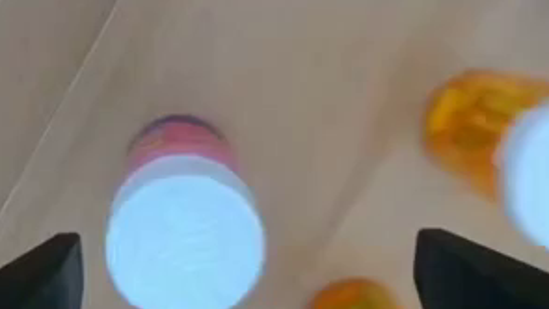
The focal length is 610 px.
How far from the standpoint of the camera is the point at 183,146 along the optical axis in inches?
7.06

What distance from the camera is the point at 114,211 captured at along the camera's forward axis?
14.4 centimetres

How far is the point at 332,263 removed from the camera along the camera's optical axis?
24.2cm

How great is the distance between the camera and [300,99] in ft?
0.734

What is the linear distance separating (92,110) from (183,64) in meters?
0.037

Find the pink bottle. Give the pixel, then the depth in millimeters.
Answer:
(187,239), 145 millimeters

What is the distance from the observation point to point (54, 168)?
213 millimetres

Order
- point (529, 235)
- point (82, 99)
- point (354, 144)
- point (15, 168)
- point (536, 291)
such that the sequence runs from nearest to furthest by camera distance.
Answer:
point (536, 291) < point (529, 235) < point (82, 99) < point (354, 144) < point (15, 168)

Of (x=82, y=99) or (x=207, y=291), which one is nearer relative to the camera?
(x=207, y=291)

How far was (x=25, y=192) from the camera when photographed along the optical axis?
0.698ft

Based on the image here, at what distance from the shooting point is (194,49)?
21.2 cm

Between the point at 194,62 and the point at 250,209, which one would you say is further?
the point at 194,62

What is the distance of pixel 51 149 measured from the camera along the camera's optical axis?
0.692ft

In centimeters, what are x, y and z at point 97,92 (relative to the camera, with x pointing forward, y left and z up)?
(20.9, 6.3, 2.2)

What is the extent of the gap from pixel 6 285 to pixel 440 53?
0.187m

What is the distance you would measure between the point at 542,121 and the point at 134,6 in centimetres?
13.0

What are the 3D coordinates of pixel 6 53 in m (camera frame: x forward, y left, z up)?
(0.241, 0.113, 0.043)
